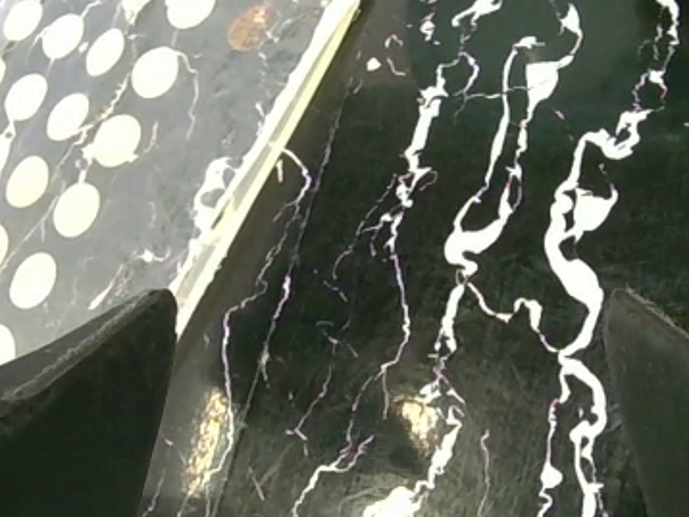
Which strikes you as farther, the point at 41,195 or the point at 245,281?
the point at 41,195

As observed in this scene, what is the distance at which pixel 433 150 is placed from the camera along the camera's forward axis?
0.317m

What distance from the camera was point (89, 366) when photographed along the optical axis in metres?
0.113

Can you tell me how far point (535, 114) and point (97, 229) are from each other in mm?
225

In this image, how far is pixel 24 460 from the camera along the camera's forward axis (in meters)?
0.095

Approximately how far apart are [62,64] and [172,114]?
97 millimetres

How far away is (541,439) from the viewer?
0.267 m

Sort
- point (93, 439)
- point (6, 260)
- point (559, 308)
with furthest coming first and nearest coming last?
point (6, 260) → point (559, 308) → point (93, 439)

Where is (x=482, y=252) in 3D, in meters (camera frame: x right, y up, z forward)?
(0.054, 0.002, 0.295)

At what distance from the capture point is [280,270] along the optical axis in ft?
1.097

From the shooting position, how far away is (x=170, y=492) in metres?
0.327

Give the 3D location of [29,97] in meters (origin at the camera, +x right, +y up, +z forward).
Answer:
(-0.181, 0.094, 0.442)

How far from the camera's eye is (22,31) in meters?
0.463

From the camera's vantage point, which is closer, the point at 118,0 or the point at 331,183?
the point at 331,183

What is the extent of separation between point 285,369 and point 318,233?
60 millimetres

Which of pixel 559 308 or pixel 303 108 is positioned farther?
pixel 303 108

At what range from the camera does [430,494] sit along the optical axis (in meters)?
0.279

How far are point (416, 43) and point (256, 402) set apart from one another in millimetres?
173

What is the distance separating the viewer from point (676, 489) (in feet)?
0.369

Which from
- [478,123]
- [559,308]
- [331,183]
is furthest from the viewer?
[331,183]

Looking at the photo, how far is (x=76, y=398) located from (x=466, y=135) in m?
0.233

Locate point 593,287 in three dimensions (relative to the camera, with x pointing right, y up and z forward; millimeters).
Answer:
(92, -11, 273)

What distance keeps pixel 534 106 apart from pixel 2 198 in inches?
11.59
